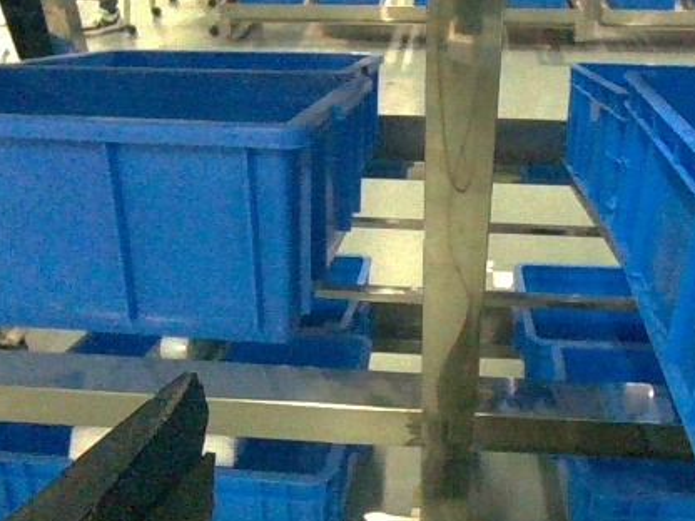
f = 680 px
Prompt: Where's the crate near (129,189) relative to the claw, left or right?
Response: left

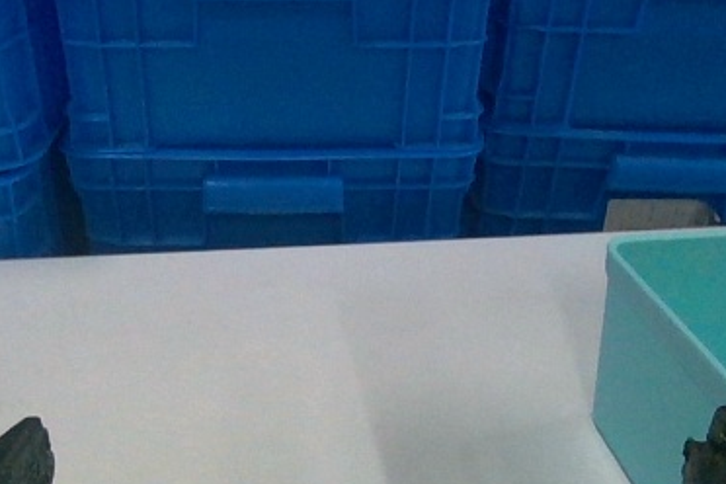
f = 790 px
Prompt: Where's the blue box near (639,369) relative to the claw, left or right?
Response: right

